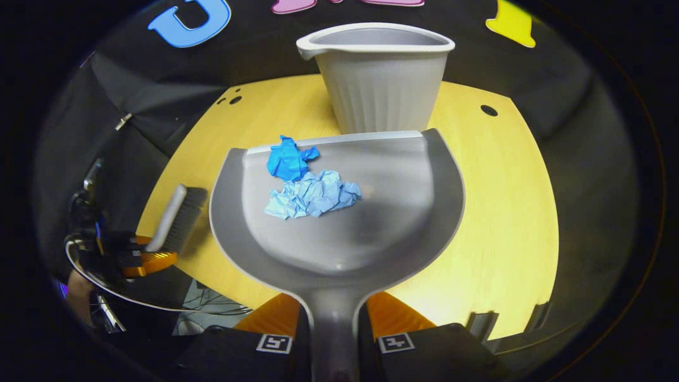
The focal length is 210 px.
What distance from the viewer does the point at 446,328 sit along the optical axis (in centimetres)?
6.3

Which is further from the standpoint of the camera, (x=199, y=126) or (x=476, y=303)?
(x=199, y=126)

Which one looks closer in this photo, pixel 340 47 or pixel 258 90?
pixel 340 47

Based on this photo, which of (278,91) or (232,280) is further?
(278,91)

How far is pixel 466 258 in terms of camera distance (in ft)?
0.829

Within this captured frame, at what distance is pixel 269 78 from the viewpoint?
1.986 ft

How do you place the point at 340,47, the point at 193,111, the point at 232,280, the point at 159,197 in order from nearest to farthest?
the point at 340,47 < the point at 232,280 < the point at 159,197 < the point at 193,111

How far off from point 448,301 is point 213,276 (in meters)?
0.400

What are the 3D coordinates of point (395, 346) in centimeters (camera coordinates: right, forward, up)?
(2.4, 5.7, -7.1)

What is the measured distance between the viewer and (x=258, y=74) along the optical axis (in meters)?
0.581

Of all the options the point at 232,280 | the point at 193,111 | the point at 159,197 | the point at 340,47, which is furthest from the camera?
the point at 193,111

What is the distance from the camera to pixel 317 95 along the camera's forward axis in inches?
19.68

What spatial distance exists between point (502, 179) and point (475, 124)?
0.588ft

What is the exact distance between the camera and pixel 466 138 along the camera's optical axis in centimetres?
37.1

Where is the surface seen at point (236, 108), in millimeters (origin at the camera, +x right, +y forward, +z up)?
(-326, 546, 306)

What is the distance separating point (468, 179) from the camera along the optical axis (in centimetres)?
32.0

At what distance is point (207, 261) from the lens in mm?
309

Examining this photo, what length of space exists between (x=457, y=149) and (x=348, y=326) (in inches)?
15.84

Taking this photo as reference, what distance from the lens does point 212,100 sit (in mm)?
666

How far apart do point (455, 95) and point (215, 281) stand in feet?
2.553

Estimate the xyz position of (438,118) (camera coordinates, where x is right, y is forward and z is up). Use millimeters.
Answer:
(236, 413, 195)

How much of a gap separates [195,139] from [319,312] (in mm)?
668

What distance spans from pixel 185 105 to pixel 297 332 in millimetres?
967
